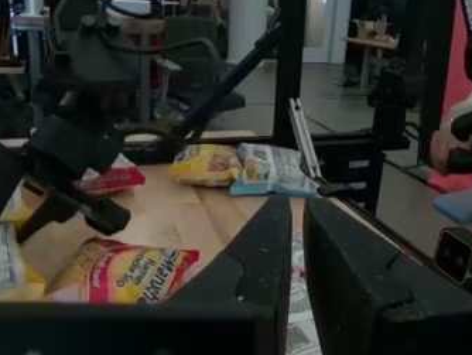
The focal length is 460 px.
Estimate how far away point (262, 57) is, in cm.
79.4
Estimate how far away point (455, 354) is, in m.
0.043
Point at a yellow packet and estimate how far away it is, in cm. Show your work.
Pixel: (207, 166)
Edge pixels: (171, 165), (240, 165)
Size in pixels = 240 − 171 = 69 px
True size ≈ 10.6 cm
Distance = focal length × true size ÷ size in pixels = 460 × 10.6 ÷ 69 = 70.7 cm
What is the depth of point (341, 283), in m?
0.076
